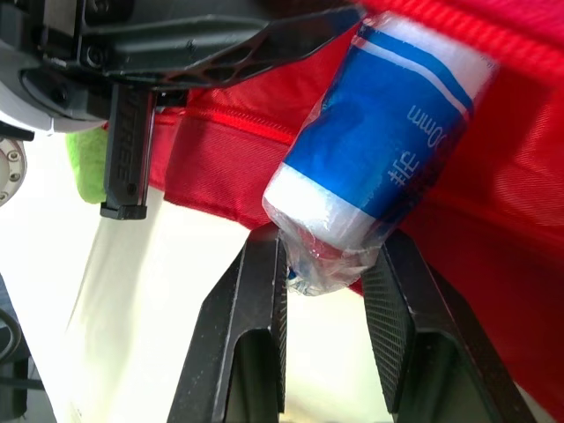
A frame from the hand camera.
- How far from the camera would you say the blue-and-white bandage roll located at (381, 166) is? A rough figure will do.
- 7 centimeters.
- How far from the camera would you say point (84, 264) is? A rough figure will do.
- 26 centimeters.
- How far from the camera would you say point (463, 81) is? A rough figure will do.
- 7 centimeters.
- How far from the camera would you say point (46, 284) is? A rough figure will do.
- 31 centimeters.
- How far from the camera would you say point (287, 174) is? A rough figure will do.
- 7 centimeters.
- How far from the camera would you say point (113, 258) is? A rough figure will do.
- 23 centimeters.
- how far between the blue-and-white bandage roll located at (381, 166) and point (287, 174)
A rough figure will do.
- 2 centimeters.
